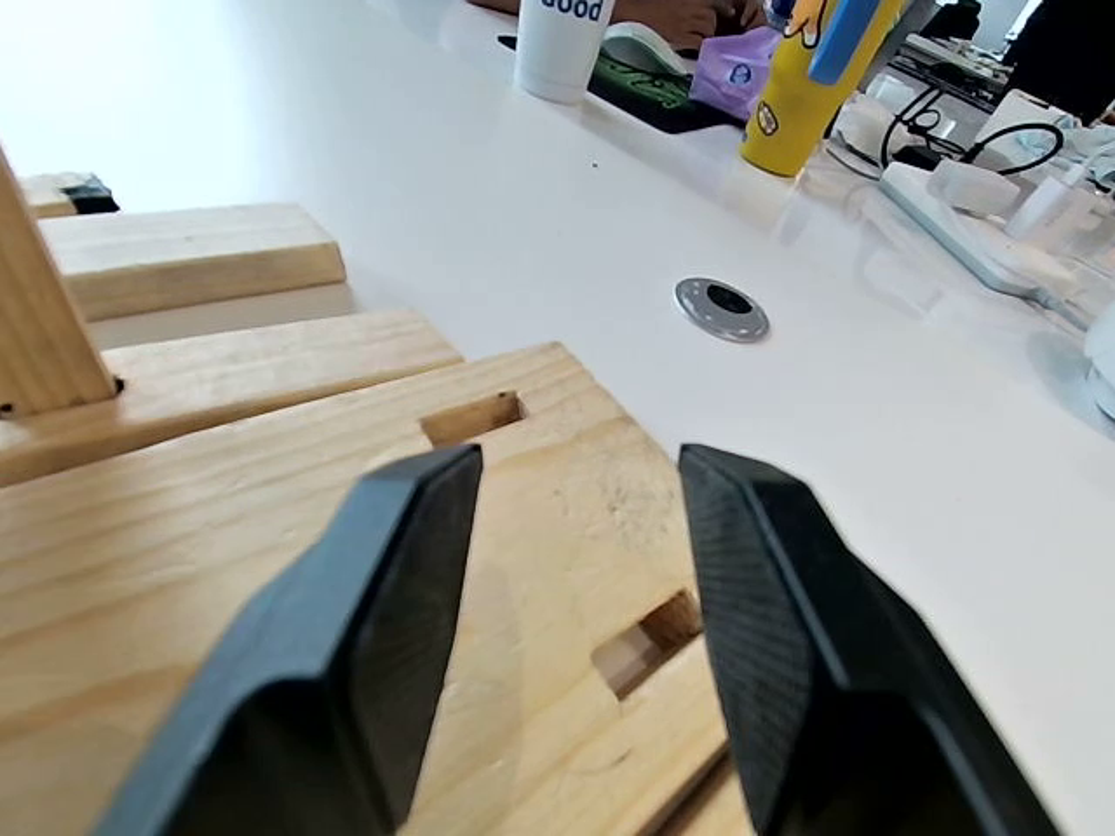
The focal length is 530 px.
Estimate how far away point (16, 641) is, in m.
0.096
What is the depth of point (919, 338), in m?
0.352
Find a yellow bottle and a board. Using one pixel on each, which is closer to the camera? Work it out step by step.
Yellow bottle: pixel (833, 35), depth ≈ 41.8 cm
Board: pixel (129, 262), depth ≈ 17.8 cm
Comparison: 17.8 < 41.8
Closer: board
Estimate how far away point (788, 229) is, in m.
0.426
